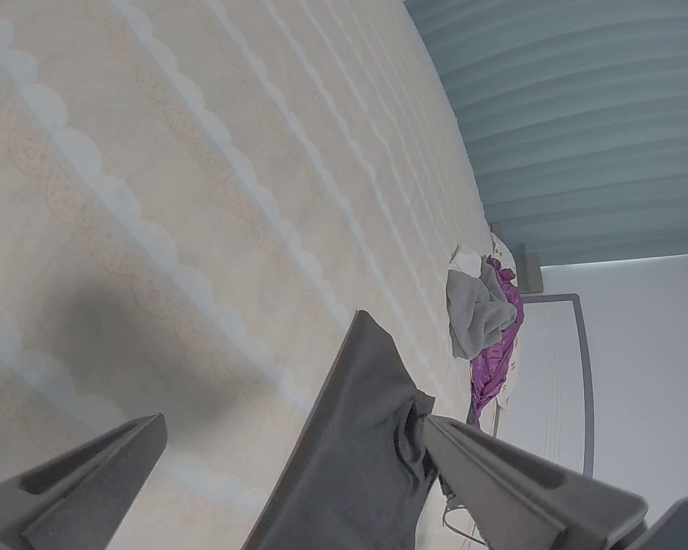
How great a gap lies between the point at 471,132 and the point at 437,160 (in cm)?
102.2

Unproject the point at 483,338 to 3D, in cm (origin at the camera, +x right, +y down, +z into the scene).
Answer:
(27.0, 11.9, 52.0)

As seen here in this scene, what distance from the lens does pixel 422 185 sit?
1.552 feet

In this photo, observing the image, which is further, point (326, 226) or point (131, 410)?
point (326, 226)

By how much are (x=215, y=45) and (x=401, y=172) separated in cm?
29.2

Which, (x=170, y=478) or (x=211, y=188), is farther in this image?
(x=211, y=188)

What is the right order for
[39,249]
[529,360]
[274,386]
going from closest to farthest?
[39,249] < [274,386] < [529,360]

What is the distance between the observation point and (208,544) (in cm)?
10.9

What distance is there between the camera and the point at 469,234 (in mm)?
809

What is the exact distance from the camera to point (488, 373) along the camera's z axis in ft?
2.294

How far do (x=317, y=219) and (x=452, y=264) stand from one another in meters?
0.411

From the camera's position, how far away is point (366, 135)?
0.316 m

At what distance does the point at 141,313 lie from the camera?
0.106 meters

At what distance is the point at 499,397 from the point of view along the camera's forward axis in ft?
3.659

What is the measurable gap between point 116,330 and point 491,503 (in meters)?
0.145

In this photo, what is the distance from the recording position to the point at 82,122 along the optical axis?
8.6cm

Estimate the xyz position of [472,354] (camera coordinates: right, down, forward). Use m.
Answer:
(0.252, 0.150, 0.521)

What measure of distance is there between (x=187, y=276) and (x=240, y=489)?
0.130 m

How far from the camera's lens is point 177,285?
123 mm

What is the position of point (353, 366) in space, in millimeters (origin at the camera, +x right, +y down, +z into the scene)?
(9, 73, 222)

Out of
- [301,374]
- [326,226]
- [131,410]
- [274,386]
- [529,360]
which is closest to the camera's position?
[131,410]

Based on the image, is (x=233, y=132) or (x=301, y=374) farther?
(x=301, y=374)

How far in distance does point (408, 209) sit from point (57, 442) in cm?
41.9
